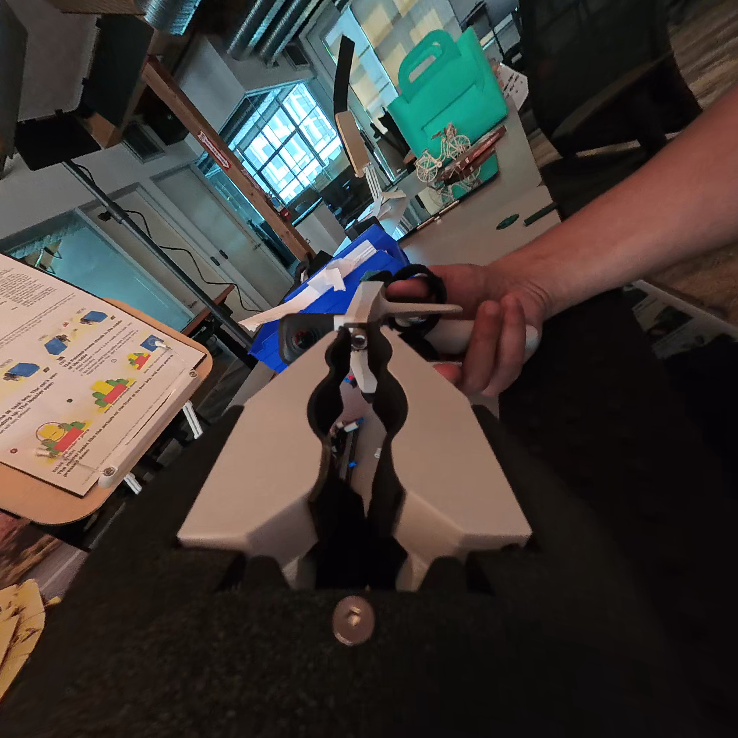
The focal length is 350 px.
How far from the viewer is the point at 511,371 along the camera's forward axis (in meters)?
0.24

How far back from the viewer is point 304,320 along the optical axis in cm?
29.6

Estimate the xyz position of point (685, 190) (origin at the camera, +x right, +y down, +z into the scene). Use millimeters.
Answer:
(217, -122, 251)

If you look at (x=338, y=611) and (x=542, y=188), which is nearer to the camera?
(x=338, y=611)

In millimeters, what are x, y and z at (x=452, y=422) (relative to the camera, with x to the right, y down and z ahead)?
(21, 14, 92)

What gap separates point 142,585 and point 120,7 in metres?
0.88

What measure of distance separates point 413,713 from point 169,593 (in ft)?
0.13

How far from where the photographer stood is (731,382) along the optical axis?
0.26 meters

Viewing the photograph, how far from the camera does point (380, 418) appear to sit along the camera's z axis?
0.11 m

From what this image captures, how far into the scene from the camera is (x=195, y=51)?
4666 mm

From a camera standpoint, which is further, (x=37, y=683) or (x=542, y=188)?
(x=542, y=188)

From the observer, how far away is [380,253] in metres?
0.51

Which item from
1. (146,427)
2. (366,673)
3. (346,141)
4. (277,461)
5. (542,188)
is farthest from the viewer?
(346,141)

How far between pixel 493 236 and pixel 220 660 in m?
0.60

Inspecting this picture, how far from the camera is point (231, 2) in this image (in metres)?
4.42

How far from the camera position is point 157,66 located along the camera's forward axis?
148.37 inches

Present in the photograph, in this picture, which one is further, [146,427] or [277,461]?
[146,427]

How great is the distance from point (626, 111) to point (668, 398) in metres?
0.92

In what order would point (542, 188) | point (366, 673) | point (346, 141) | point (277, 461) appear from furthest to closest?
point (346, 141) > point (542, 188) > point (277, 461) > point (366, 673)

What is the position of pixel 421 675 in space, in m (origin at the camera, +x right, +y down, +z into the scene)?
(0.007, 0.039, 0.044)

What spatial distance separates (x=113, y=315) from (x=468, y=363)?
629mm

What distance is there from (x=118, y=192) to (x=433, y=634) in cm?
586.3

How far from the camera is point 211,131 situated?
13.382 feet
